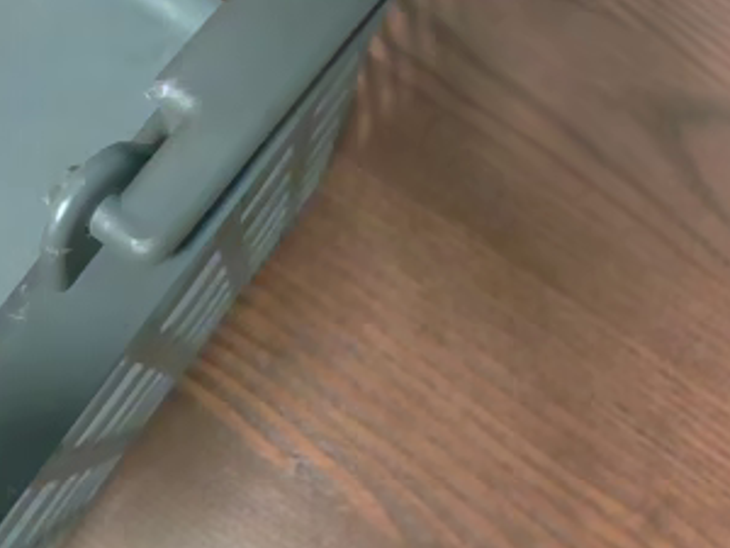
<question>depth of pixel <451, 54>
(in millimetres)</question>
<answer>413 millimetres</answer>
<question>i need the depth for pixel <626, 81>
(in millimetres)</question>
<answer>416 millimetres</answer>
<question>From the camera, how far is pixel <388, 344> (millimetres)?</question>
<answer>377 millimetres</answer>
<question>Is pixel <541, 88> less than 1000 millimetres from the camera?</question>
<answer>Yes</answer>
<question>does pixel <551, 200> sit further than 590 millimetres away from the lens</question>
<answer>No</answer>
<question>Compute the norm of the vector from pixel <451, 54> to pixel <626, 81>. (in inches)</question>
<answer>3.7 inches</answer>
